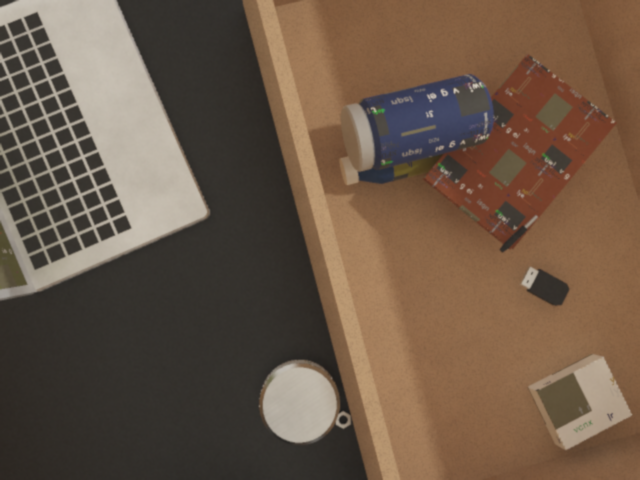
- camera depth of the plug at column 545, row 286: 653 mm
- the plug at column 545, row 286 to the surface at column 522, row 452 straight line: 187 mm
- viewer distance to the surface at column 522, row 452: 648 mm
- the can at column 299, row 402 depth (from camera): 606 mm
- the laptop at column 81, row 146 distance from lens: 634 mm
